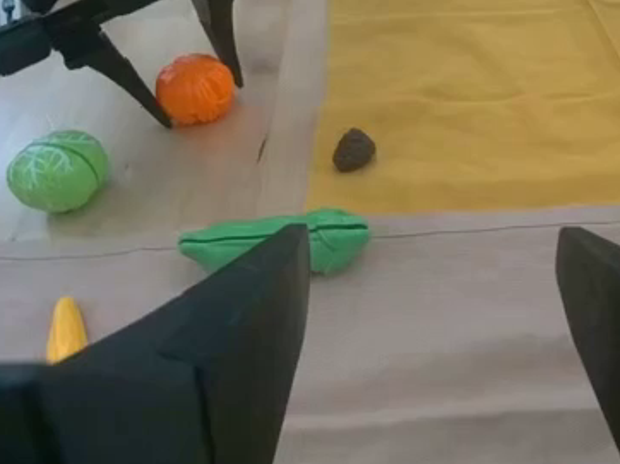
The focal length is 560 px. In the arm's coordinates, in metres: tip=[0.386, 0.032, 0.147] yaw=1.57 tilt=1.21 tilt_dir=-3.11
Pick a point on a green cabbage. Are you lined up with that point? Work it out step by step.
Green cabbage: at (60, 173)
Spot straight below the gripper: below the picture
Gap right in the picture: about -0.201 m
Gap up in the picture: about 0.161 m
Picture right, in the arm's axes = (cos(yaw), sin(yaw)) = (cos(1.57), sin(1.57)) = (0.001, 1.000)
Picture up, in the arm's axes = (-sin(yaw), cos(yaw)) = (-1.000, 0.001)
Move = gap right * picture right + gap up * picture up = -0.201 * (0.001, 1.000) + 0.161 * (-1.000, 0.001) = (-0.161, -0.201) m
New position = tip + move = (0.386, 0.032) + (-0.161, -0.201) = (0.225, -0.169) m
Length of the move = sqrt((-0.161)^2 + (-0.201)^2) = 0.258 m
Lined up (within 0.02 m)? 0.258 >= 0.02, so no
